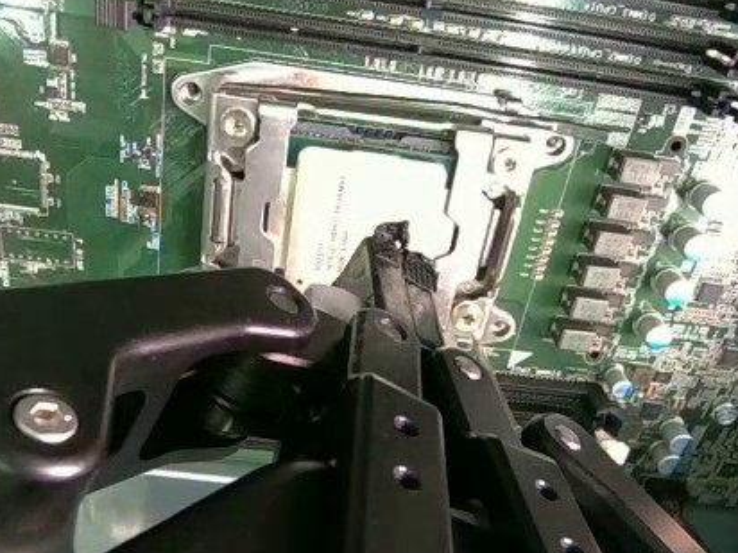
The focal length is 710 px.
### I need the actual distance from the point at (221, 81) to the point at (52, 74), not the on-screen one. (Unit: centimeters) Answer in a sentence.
Measured point to point, the point at (221, 81) and the point at (52, 74) are 4 centimeters apart.

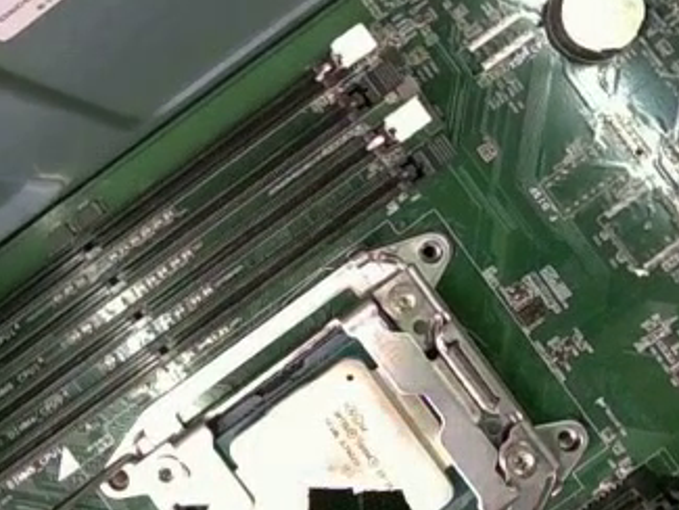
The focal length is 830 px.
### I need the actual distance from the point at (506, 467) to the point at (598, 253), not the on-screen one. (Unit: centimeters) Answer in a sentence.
Measured point to point, the point at (506, 467) and the point at (598, 253) are 6 centimeters apart.

